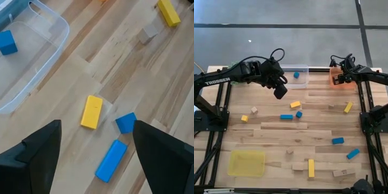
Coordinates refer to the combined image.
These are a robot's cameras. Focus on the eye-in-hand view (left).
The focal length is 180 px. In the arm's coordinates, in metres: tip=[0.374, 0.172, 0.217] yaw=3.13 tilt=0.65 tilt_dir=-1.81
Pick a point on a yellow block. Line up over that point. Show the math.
Yellow block: pixel (91, 111)
Going straight down, the gripper lands at: (69, 143)
Gap right in the image ≈ 0.039 m
Gap up in the image ≈ 0.057 m
Image right, in the arm's axes = (cos(yaw), sin(yaw)) = (cos(3.13), sin(3.13)) = (-1.000, 0.012)
Image up, in the arm's axes = (-sin(yaw), cos(yaw)) = (-0.012, -1.000)
Move = gap right × image right + gap up × image up = 0.039 × (-1.000, 0.012) + 0.057 × (-0.012, -1.000) = (-0.040, -0.057) m
Target = tip + move = (0.374, 0.172) + (-0.040, -0.057) = (0.334, 0.115) m
Distance to move = √((-0.040)² + (-0.057)²) = 0.070 m
Lined up before the move (within 0.02 m)? 0.070 ≥ 0.02, so no
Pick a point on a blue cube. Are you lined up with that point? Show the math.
Blue cube: pixel (126, 122)
Going straight down, the gripper lands at: (69, 143)
Gap right in the image ≈ 0.102 m
Gap up in the image ≈ 0.036 m
Image right, in the arm's axes = (cos(yaw), sin(yaw)) = (cos(3.13), sin(3.13)) = (-1.000, 0.012)
Image up, in the arm's axes = (-sin(yaw), cos(yaw)) = (-0.012, -1.000)
Move = gap right × image right + gap up × image up = 0.102 × (-1.000, 0.012) + 0.036 × (-0.012, -1.000) = (-0.102, -0.035) m
Target = tip + move = (0.374, 0.172) + (-0.102, -0.035) = (0.272, 0.137) m
Distance to move = √((-0.102)² + (-0.035)²) = 0.108 m
Lined up (within 0.02 m)? 0.108 ≥ 0.02, so no
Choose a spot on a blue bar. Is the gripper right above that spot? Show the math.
Blue bar: pixel (110, 159)
Going straight down, the gripper lands at: (69, 143)
Gap right in the image ≈ 0.074 m
Gap up in the image ≈ -0.030 m
Image right, in the arm's axes = (cos(yaw), sin(yaw)) = (cos(3.13), sin(3.13)) = (-1.000, 0.012)
Image up, in the arm's axes = (-sin(yaw), cos(yaw)) = (-0.012, -1.000)
Move = gap right × image right + gap up × image up = 0.074 × (-1.000, 0.012) + (-0.030) × (-0.012, -1.000) = (-0.074, 0.031) m
Target = tip + move = (0.374, 0.172) + (-0.074, 0.031) = (0.300, 0.203) m
Distance to move = √((-0.074)² + 0.031²) = 0.080 m
Lined up (within 0.02 m)? 0.080 ≥ 0.02, so no
